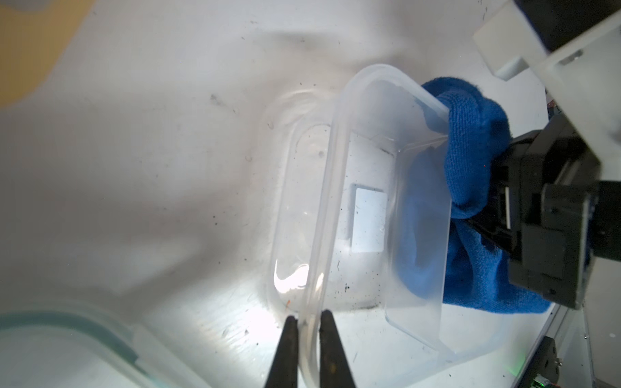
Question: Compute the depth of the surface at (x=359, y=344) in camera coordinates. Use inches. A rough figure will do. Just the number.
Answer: 7

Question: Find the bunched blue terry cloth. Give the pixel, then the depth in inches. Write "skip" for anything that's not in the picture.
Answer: (x=473, y=142), 5 inches

